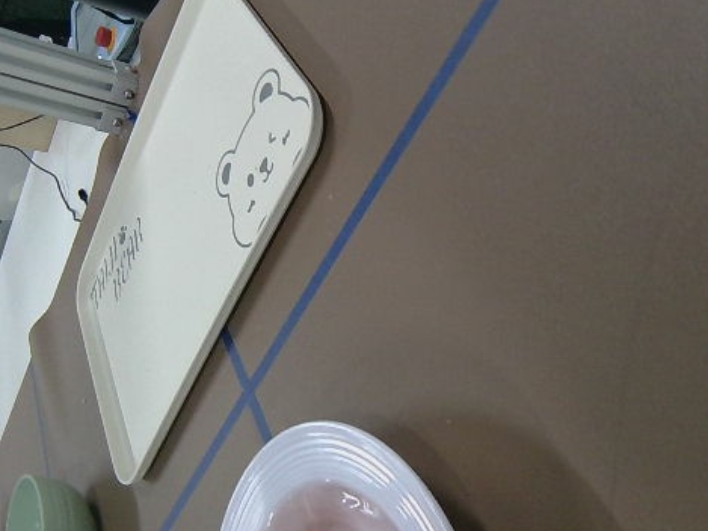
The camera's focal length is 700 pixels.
Relative to the surface at 586,478, how far back does the surface at 206,293 sit?
26.8 cm.

Is the separation between the surface at 408,285 and the camera under 80 cm?
Yes.

What is the distance between the camera and the surface at 135,519?
58.7 cm.

Which one's further back, the surface at 289,453 or the surface at 504,316?
The surface at 289,453.

Now find how far the surface at 408,285 is from the surface at 586,478.
13.2 cm.

How far do you reckon the surface at 504,316 is from the surface at 289,453?
13.7 cm.

From this vantage point, how far off is the surface at 130,65?
69.9 cm.

